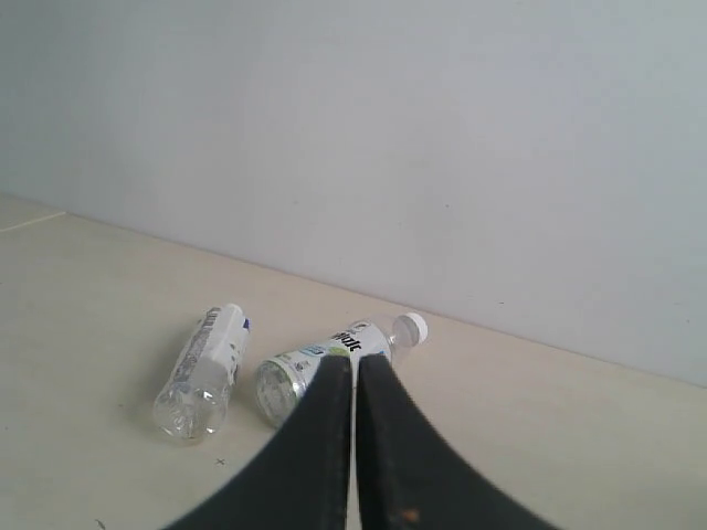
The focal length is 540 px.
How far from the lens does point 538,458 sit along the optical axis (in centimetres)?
53.6

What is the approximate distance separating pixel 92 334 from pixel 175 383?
9.59 inches

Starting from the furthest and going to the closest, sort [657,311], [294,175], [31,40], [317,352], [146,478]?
1. [31,40]
2. [294,175]
3. [657,311]
4. [317,352]
5. [146,478]

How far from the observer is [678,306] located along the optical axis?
25.97 inches

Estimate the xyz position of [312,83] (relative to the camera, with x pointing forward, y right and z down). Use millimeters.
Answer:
(762, -56, -224)

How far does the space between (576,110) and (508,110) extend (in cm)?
7.6

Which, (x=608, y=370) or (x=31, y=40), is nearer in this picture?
(x=608, y=370)

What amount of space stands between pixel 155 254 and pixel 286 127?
33.2 centimetres

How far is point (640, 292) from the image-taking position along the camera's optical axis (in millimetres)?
674

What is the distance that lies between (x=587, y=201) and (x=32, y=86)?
3.121 feet

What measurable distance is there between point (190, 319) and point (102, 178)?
422 millimetres

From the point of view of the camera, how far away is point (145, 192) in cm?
97.6

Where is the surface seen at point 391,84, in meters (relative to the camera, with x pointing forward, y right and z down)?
(0.714, 0.052, -0.209)

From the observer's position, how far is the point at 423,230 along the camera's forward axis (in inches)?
30.31

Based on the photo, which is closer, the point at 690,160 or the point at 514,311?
the point at 690,160

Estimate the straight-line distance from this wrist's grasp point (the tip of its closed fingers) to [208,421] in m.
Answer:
0.441

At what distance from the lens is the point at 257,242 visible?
0.908 meters

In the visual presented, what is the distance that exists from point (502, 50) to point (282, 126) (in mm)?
328

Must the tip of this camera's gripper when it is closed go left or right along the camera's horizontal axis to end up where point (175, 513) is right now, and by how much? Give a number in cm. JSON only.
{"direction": "left", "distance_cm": 14.4}

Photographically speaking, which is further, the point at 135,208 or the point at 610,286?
the point at 135,208

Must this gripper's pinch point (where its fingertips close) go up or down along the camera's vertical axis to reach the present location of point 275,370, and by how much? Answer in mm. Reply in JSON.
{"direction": "down", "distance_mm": 92}

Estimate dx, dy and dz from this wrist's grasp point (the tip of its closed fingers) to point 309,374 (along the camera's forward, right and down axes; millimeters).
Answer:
(414, -41, 96)

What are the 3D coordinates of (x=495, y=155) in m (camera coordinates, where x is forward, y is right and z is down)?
(0.690, 0.181, -0.112)

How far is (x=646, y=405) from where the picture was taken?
0.633 meters

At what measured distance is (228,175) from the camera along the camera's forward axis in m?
0.882

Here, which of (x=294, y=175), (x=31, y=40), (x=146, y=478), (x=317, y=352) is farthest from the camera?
(x=31, y=40)

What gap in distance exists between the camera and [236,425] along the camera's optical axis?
1.810ft
